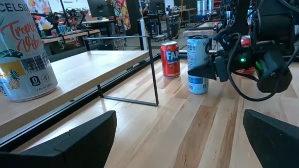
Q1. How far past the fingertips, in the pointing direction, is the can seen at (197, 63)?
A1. 34.4cm

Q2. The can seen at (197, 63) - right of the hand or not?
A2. yes

